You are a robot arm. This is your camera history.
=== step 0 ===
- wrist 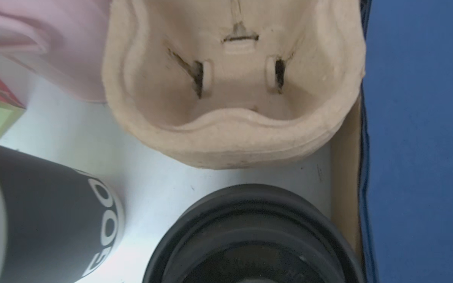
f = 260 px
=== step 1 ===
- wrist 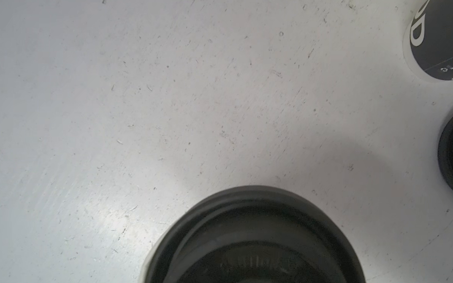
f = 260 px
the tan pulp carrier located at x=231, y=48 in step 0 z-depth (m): 0.154
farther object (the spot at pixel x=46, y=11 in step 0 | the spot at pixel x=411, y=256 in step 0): spot at pixel x=46, y=11 in step 0
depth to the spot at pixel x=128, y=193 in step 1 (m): 0.216
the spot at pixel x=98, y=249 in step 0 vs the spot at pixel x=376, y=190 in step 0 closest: spot at pixel x=376, y=190 in step 0
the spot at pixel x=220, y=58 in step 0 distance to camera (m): 0.155
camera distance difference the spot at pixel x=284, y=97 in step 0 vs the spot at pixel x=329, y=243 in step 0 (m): 0.056
